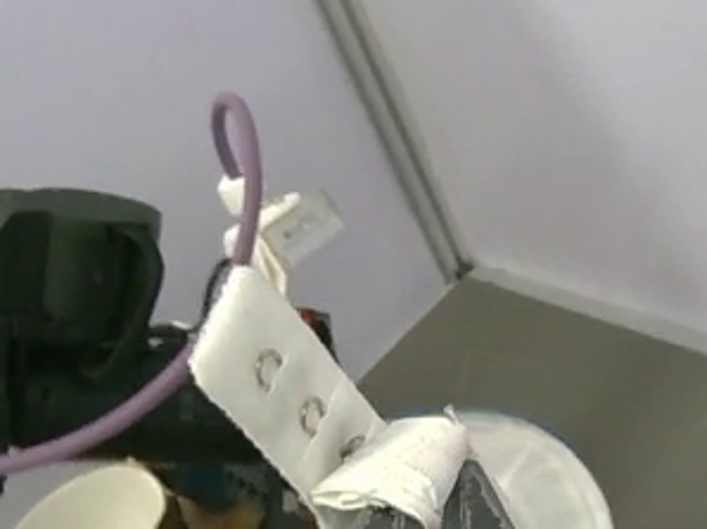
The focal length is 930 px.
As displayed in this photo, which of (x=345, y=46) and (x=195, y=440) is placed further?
(x=345, y=46)

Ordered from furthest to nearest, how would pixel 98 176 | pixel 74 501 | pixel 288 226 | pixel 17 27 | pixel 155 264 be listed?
pixel 98 176, pixel 17 27, pixel 74 501, pixel 288 226, pixel 155 264

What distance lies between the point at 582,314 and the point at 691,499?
255 millimetres

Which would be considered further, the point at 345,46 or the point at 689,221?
the point at 345,46

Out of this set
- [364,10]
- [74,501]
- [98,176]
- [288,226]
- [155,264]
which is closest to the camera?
[155,264]

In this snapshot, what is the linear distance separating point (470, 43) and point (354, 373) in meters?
0.389

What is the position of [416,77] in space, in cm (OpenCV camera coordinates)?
(6.2, -17.8, 90.9)

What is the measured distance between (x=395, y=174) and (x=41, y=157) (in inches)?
14.44

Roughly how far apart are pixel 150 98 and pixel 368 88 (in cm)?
22.1

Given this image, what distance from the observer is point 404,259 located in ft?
3.408

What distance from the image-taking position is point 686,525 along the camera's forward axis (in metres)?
0.664

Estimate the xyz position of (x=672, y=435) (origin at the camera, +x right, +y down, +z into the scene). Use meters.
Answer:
(0.263, 0.140, 0.735)

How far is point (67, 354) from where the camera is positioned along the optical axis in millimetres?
411

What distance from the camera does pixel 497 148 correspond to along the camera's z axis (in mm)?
885

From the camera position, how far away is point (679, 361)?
795mm

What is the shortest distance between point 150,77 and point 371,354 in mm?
387

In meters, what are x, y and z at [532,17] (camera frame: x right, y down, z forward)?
(0.143, -0.194, 0.742)

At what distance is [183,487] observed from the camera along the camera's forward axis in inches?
23.45

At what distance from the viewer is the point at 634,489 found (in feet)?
2.326

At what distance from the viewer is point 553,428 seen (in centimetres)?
79.6

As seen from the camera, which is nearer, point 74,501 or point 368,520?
point 368,520

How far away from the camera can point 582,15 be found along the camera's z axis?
701 mm

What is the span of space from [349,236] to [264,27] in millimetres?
229
